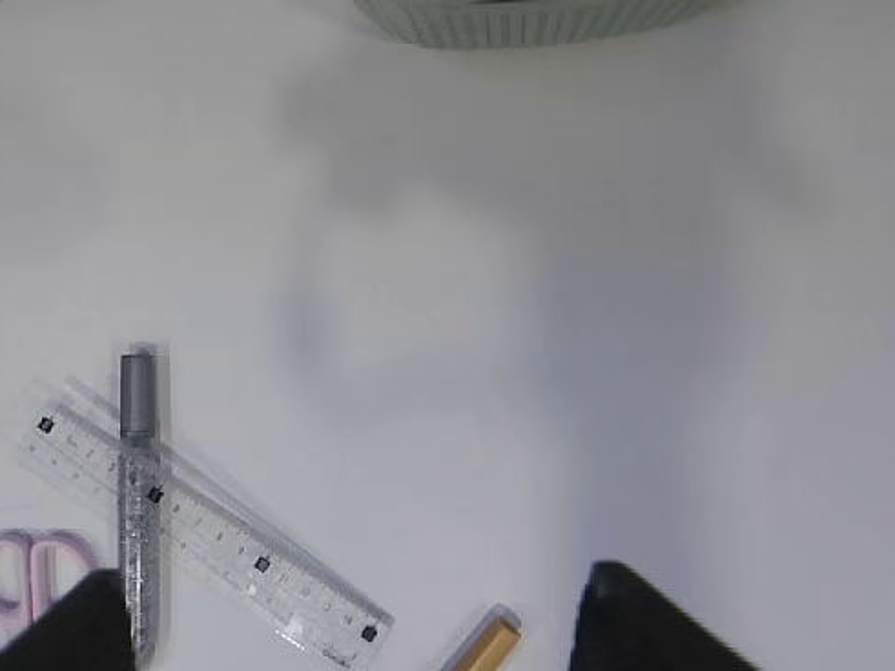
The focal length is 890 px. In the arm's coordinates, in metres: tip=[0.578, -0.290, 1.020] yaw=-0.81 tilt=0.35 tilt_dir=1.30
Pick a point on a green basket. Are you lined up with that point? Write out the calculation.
Green basket: pixel (440, 31)
Spot straight below the gripper: (445, 394)
Error right in the image ≈ -0.002 m
Error up in the image ≈ 0.124 m
Image right, in the arm's axes = (cos(yaw), sin(yaw)) = (cos(-0.81), sin(-0.81)) = (0.689, -0.724)
Image up, in the arm's axes = (-sin(yaw), cos(yaw)) = (0.724, 0.689)
Move = error right * image right + error up * image up = -0.002 * (0.689, -0.724) + 0.124 * (0.724, 0.689) = (0.088, 0.087) m
New position = tip + move = (0.578, -0.290) + (0.088, 0.087) = (0.666, -0.203) m
Distance to move = sqrt(0.088^2 + 0.087^2) = 0.124 m
Lined up (within 0.02 m)? 0.124 >= 0.02, so no
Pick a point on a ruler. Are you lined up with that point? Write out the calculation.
Ruler: pixel (214, 538)
Spot straight below the gripper: (445, 394)
Error right in the image ≈ -0.089 m
Error up in the image ≈ -0.057 m
Image right, in the arm's axes = (cos(yaw), sin(yaw)) = (cos(-0.81), sin(-0.81)) = (0.689, -0.724)
Image up, in the arm's axes = (-sin(yaw), cos(yaw)) = (0.724, 0.689)
Move = error right * image right + error up * image up = -0.089 * (0.689, -0.724) + (-0.057) * (0.724, 0.689) = (-0.103, 0.025) m
New position = tip + move = (0.578, -0.290) + (-0.103, 0.025) = (0.475, -0.265) m
Distance to move = sqrt((-0.103)^2 + 0.025^2) = 0.106 m
Lined up (within 0.02 m)? 0.106 >= 0.02, so no
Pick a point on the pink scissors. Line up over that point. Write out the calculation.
Pink scissors: pixel (35, 551)
Spot straight below the gripper: (445, 394)
Error right in the image ≈ -0.166 m
Error up in the image ≈ -0.067 m
Image right, in the arm's axes = (cos(yaw), sin(yaw)) = (cos(-0.81), sin(-0.81)) = (0.689, -0.724)
Image up, in the arm's axes = (-sin(yaw), cos(yaw)) = (0.724, 0.689)
Move = error right * image right + error up * image up = -0.166 * (0.689, -0.724) + (-0.067) * (0.724, 0.689) = (-0.163, 0.074) m
New position = tip + move = (0.578, -0.290) + (-0.163, 0.074) = (0.415, -0.216) m
Distance to move = sqrt((-0.163)^2 + 0.074^2) = 0.179 m
Lined up to begin with (within 0.02 m)? 0.179 >= 0.02, so no
